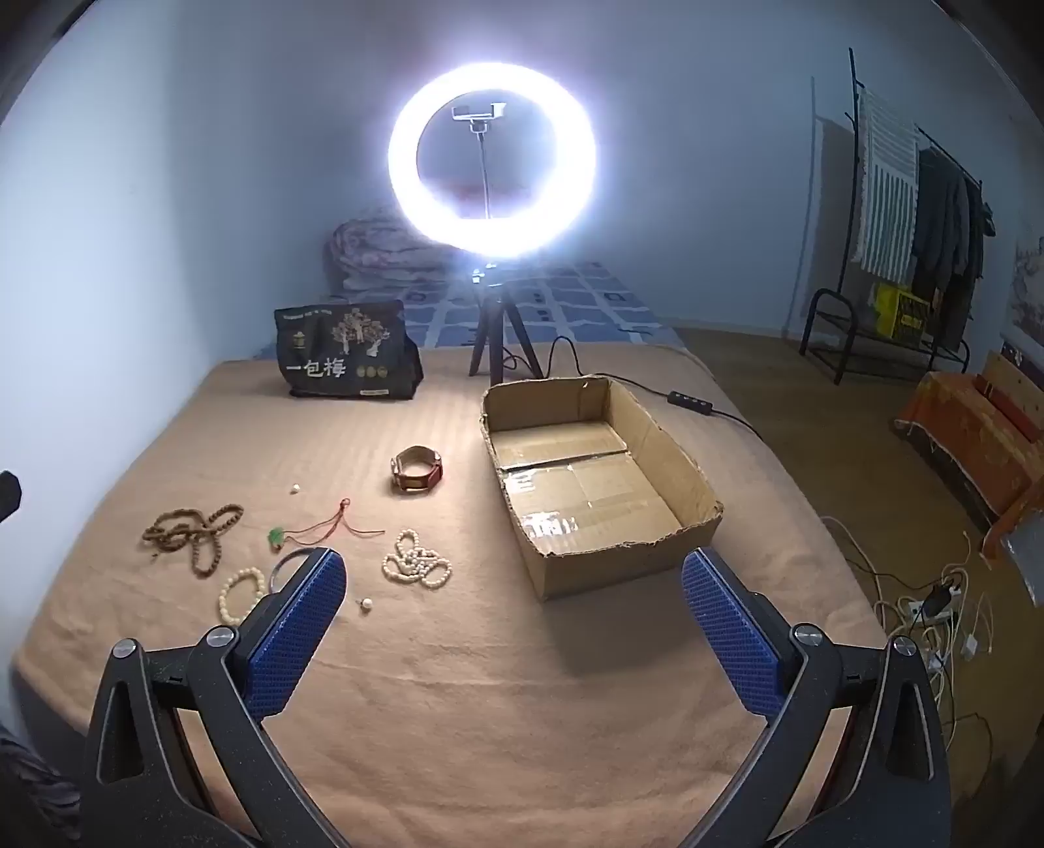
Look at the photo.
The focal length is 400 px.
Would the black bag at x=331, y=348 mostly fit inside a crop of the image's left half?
yes
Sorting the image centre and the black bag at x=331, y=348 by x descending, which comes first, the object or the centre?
the centre
